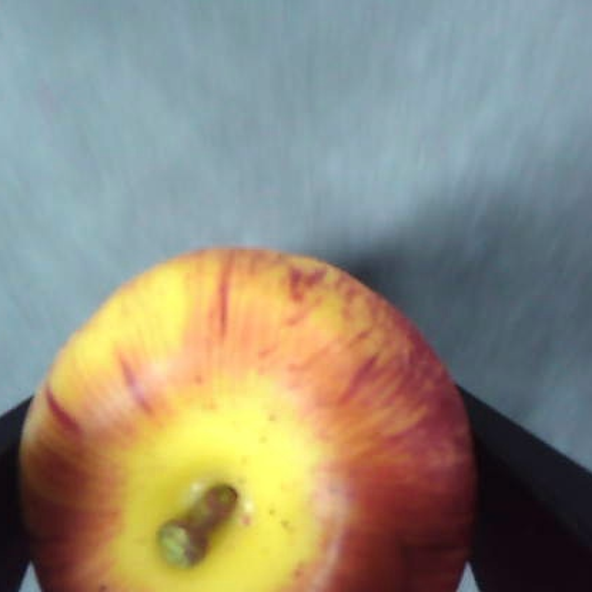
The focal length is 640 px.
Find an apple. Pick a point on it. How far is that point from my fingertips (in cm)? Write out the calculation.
Where the fingertips would meet: at (252, 402), depth ~ 12.3 cm
Apple: at (250, 427), depth ~ 8.2 cm
Forward = object depth - fingertip depth = 8.2 - 12.3 = -4.1 cm
Right of the fingertips ~ -0.1 cm
Down from the fingertips ~ -0.7 cm
Total distance = sqrt(forward**2 + right**2 + down**2) = sqrt((-4.1)**2 + (-0.1)**2 + (-0.7)**2) = 4.2 cm
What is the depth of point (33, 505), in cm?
8.9
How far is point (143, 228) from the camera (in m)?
0.25
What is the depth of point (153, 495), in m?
0.08
